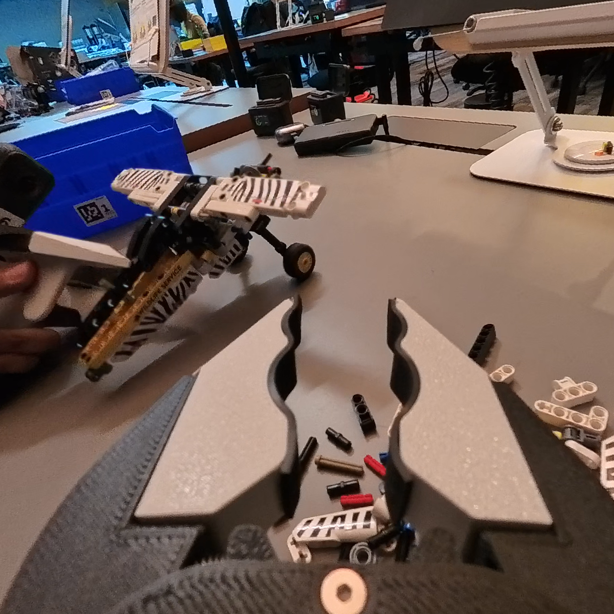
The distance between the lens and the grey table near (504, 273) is 0.282 m.
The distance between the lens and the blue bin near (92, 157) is 0.505 m.
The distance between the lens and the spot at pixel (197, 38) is 4.436 m.
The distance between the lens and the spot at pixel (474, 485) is 0.063 m.
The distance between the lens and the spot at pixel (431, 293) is 0.284 m.
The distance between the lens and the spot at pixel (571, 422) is 0.167 m.
